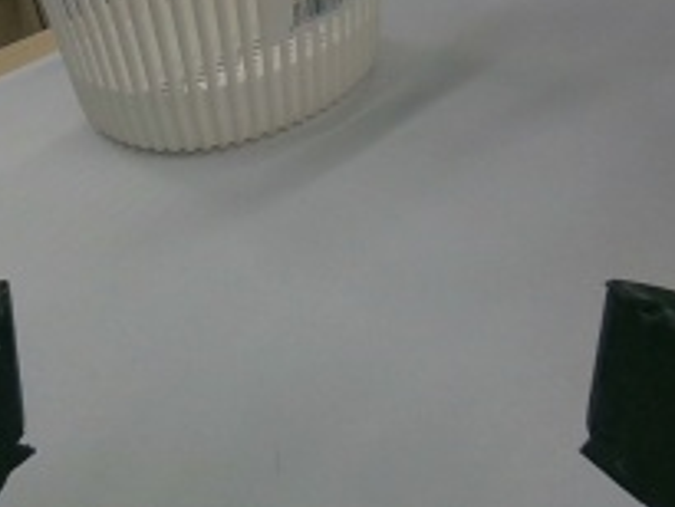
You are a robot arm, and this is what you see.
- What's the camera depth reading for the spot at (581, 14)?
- ~41 cm
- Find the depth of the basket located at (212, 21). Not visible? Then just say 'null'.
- ~28 cm
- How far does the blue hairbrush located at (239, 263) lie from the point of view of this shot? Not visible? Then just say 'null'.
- null
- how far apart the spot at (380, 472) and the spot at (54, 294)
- ~13 cm
